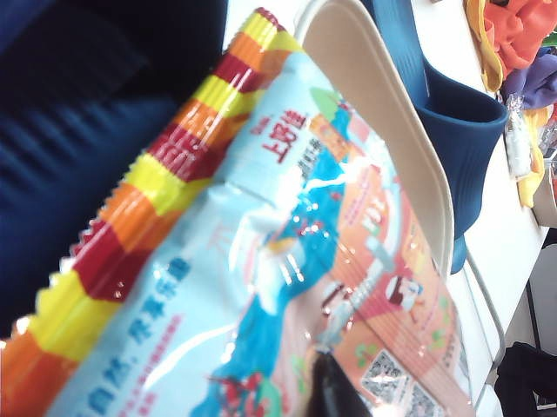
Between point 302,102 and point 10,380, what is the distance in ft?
0.28

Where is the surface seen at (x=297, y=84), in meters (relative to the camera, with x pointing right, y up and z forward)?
(0.003, 0.033, 0.103)

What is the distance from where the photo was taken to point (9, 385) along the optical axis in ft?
0.23

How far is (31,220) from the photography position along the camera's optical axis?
0.10 metres

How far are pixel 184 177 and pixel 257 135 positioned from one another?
20mm

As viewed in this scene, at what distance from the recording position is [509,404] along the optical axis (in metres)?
2.13

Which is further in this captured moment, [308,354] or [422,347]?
[422,347]

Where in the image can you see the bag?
(287, 261)

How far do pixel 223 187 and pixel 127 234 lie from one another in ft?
0.07

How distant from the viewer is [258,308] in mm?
82

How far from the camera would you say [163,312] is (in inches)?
2.87

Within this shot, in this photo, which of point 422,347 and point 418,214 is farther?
point 418,214

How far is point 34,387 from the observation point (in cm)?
7.0

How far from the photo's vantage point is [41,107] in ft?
0.33

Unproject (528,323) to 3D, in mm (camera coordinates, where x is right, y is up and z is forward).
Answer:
(2353, -1109, 3847)

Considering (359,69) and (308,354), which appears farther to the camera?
(359,69)

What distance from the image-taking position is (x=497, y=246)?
59.4 centimetres

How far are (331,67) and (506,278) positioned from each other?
54.3 centimetres
